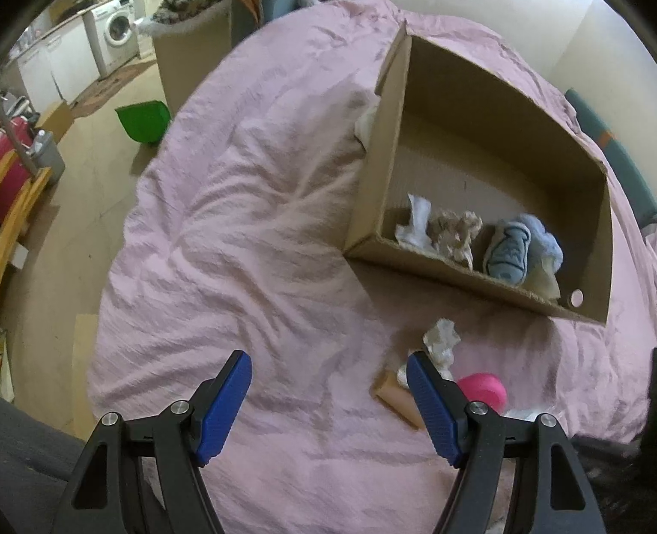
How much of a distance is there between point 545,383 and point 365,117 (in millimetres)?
358

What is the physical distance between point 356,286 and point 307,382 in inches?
3.17

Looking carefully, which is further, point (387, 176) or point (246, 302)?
point (246, 302)

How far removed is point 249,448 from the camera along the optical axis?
0.142 meters

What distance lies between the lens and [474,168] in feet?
0.816

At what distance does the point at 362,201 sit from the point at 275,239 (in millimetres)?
74

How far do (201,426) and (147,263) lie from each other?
0.632 feet

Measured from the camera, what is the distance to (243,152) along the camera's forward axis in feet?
0.800

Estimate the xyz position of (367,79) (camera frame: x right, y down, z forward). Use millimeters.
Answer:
(62, -308, 348)

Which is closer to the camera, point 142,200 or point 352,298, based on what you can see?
point 352,298

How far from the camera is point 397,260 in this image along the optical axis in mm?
171

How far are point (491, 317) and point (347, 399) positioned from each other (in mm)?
159

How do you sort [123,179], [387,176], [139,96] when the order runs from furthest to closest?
1. [139,96]
2. [123,179]
3. [387,176]

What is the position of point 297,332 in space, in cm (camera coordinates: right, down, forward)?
(-2.2, 4.5, 17.9)

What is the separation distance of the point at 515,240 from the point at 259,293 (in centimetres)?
21.9

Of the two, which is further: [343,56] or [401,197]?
[343,56]

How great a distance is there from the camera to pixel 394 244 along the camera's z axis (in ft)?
0.432

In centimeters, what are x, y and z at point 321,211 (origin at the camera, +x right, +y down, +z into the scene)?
(-0.7, -4.9, 22.8)

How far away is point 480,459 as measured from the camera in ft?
0.153

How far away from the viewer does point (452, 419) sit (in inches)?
2.53

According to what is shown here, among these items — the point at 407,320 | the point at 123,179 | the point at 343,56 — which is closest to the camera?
the point at 407,320

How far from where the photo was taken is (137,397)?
0.140 m

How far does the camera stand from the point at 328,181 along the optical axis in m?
0.248
